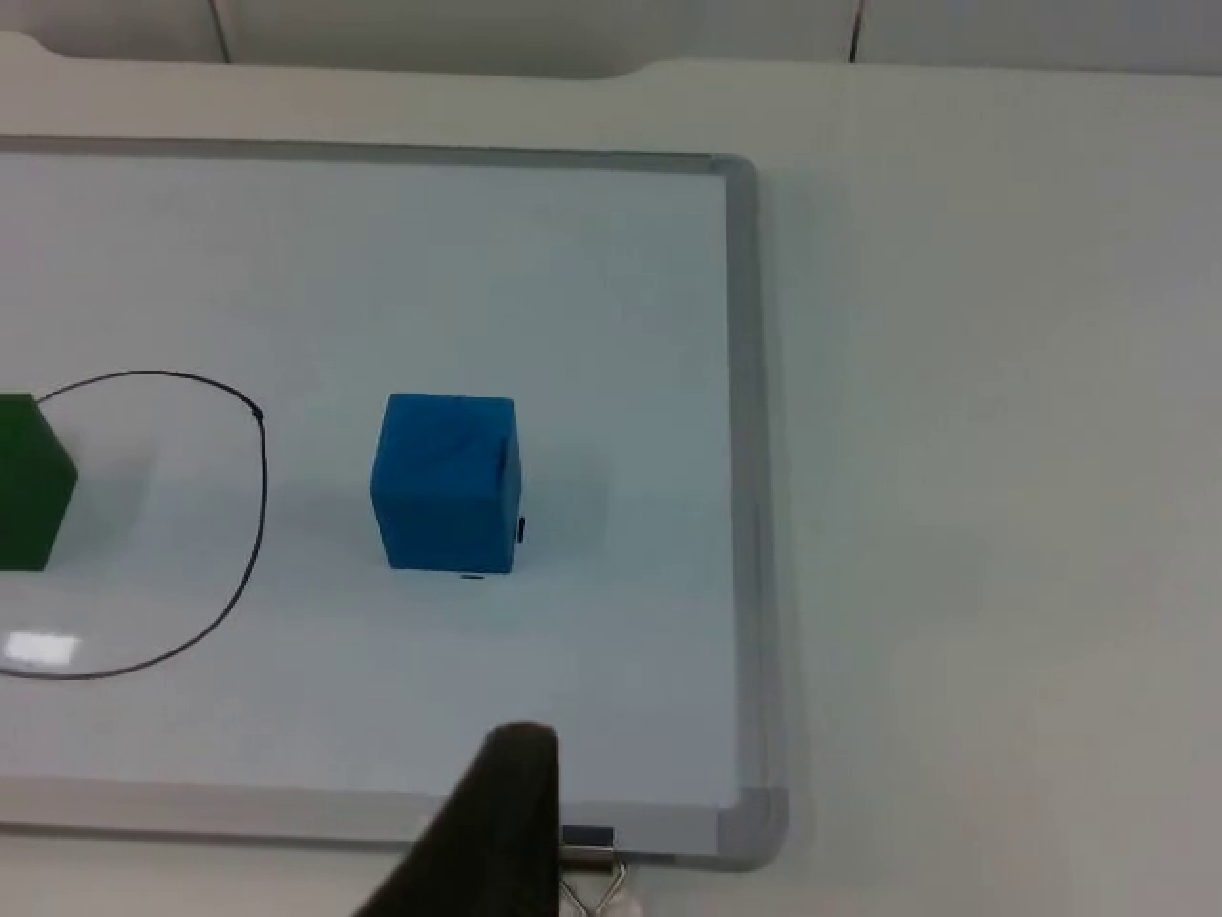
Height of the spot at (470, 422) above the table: 53mm.
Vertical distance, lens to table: 380mm.
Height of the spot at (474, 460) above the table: 53mm.
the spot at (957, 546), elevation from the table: 0mm.
